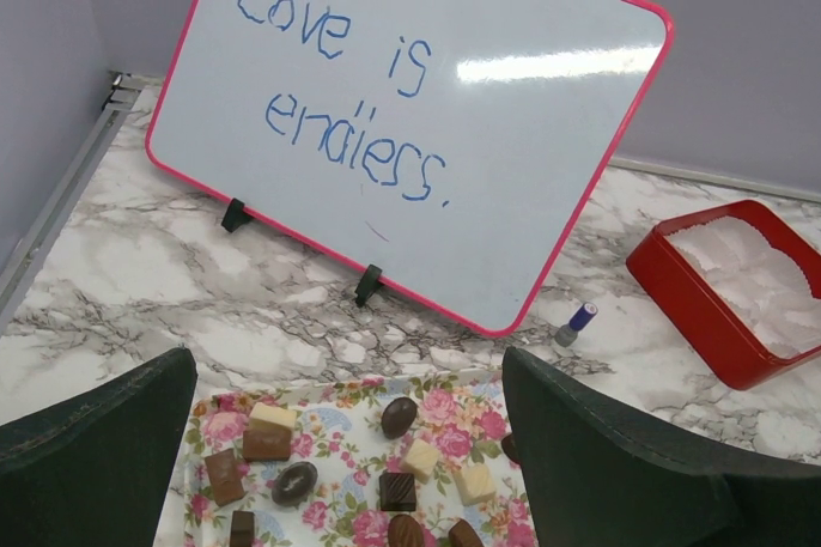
Where does the whiteboard @ (403, 125) sit, left or right, with respect to the gripper?
Answer: right
Is the chocolate @ (400, 412) rightward of where the gripper currently is?
Answer: yes
How far back from the lens is the whiteboard @ (403, 125) in inches?
Answer: 18.4 inches
How much left-right adjustment before the fingers are lined up with the pink floral tray @ (320, 538) in inches?
Answer: left by 1.2 inches
